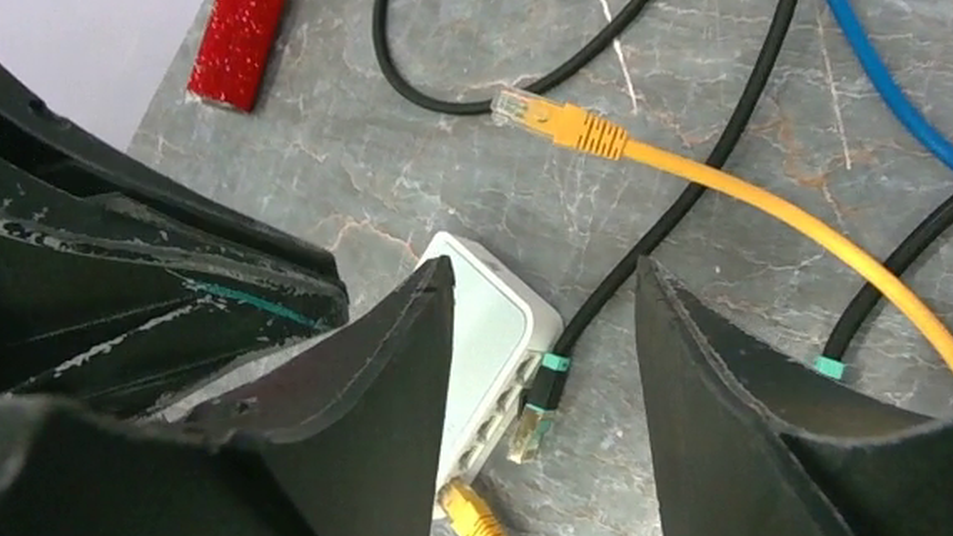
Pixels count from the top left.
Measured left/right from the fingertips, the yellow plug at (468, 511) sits 3.0 centimeters to the left.
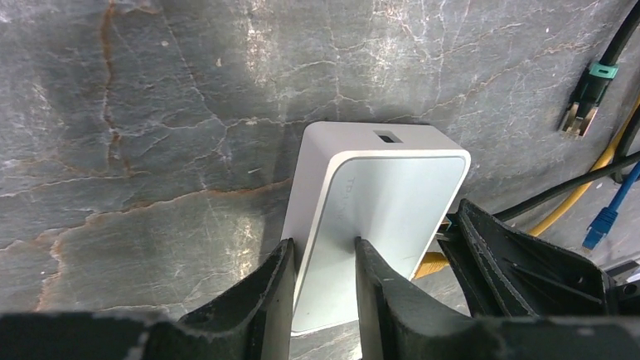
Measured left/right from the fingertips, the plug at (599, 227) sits 21.4 centimeters to the right.
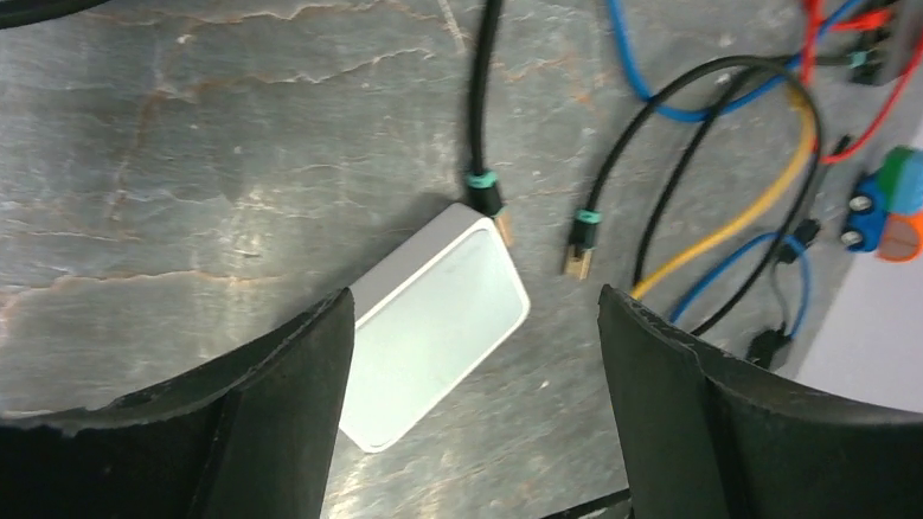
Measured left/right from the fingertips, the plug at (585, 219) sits 5.9 centimeters to the right.
